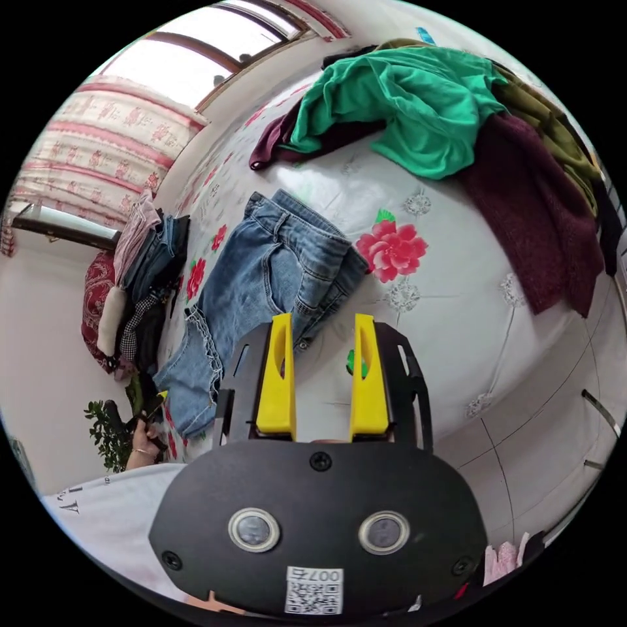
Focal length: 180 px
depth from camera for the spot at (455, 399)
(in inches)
roughly 6.9 in

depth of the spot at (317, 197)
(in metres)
roughly 0.351 m

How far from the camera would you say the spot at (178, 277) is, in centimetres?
roughly 87.0 cm

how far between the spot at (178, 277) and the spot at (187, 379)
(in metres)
roughly 0.659 m

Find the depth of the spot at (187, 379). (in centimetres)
roughly 54.0 cm

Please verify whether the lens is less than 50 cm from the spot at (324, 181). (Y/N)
Y

